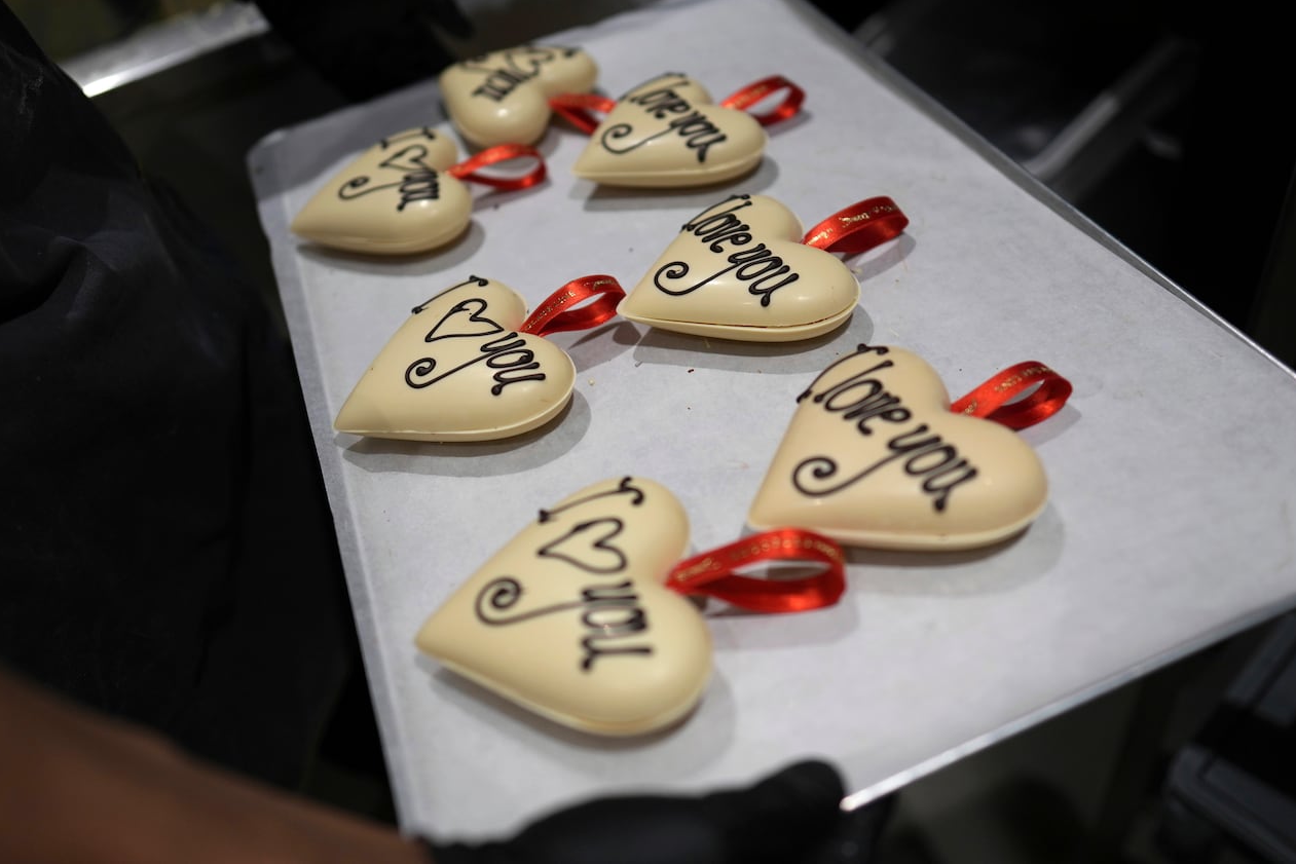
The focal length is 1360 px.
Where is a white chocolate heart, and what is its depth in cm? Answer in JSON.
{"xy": [898, 461], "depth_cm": 54.0}
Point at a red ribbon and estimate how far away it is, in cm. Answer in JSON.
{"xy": [765, 590], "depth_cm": 52.7}
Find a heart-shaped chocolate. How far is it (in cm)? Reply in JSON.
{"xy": [586, 614], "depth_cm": 51.5}
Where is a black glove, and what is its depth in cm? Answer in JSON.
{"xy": [354, 13], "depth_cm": 91.9}
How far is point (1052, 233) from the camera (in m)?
0.670
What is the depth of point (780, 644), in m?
0.522
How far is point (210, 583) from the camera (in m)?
0.737
